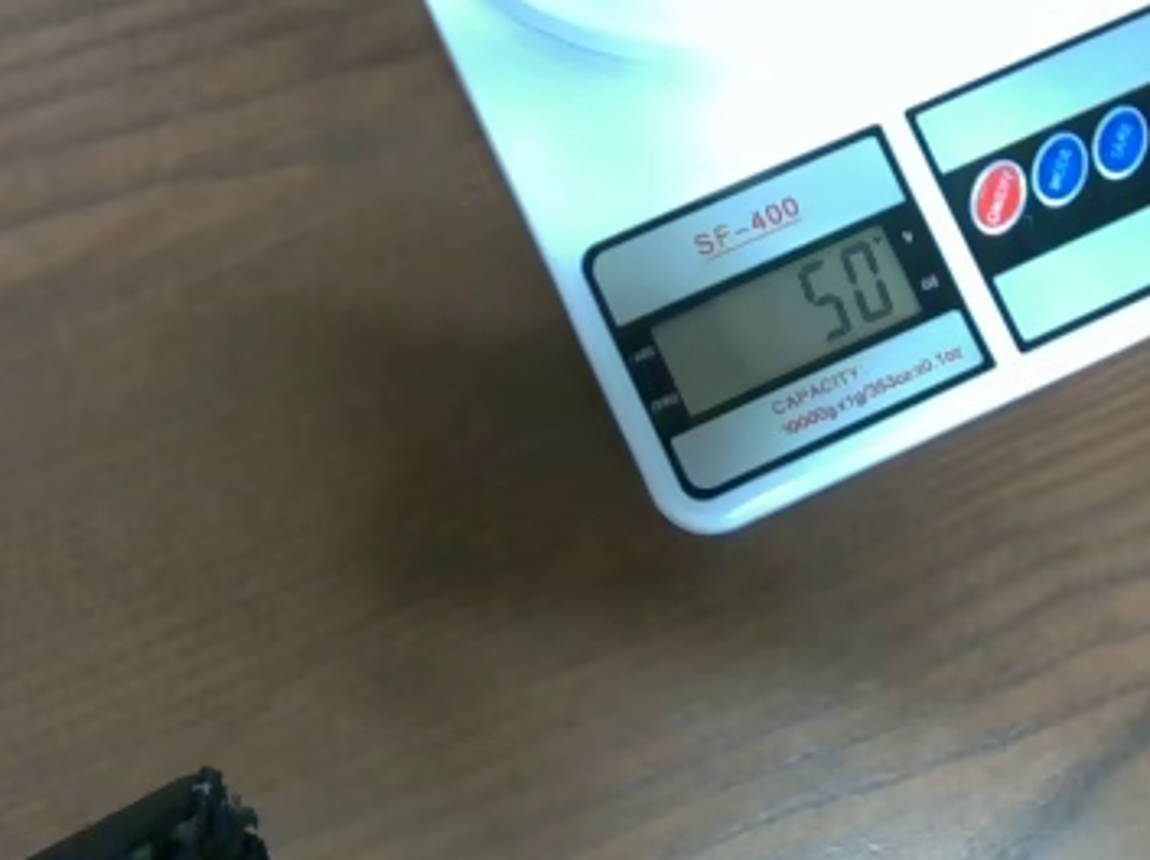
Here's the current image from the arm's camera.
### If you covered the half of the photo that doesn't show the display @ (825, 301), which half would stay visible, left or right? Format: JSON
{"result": "right"}

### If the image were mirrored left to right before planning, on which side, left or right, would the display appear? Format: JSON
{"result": "left"}

